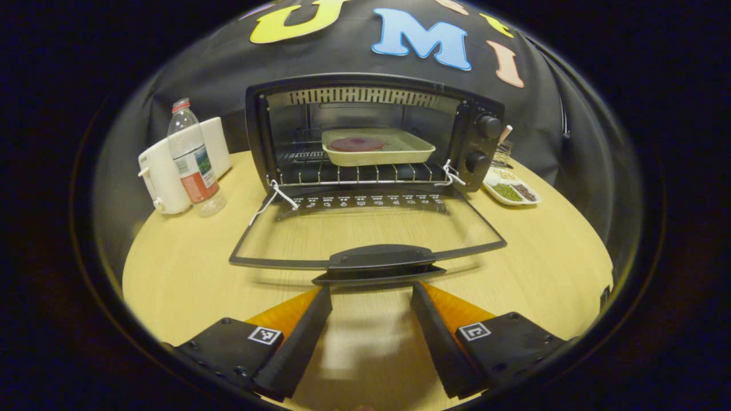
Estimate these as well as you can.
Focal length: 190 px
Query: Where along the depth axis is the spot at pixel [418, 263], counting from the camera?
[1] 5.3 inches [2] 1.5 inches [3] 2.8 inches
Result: 1
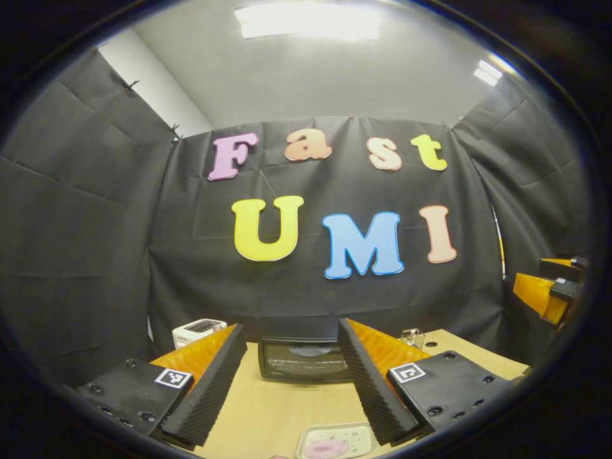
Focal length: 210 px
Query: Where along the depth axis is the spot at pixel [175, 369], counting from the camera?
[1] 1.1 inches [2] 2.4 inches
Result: 2
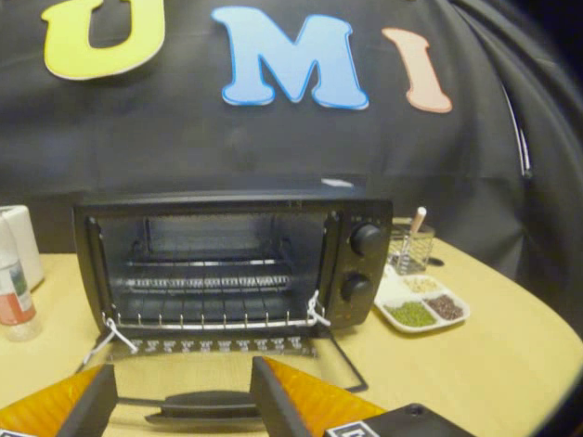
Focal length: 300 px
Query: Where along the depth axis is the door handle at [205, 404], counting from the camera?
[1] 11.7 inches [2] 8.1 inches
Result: 2
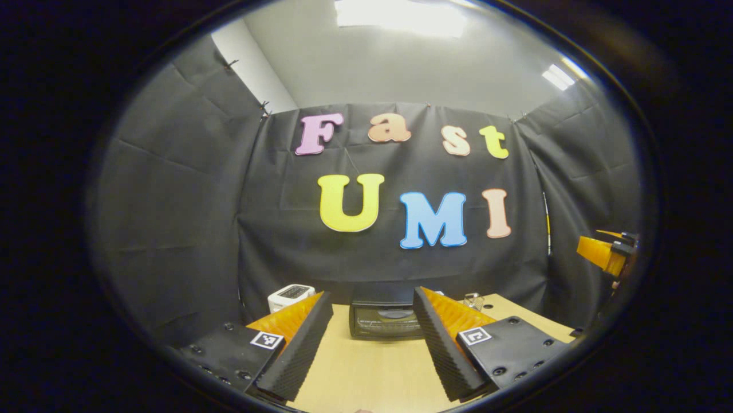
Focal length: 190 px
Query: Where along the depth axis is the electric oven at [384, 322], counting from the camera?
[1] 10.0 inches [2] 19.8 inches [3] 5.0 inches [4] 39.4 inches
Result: 2
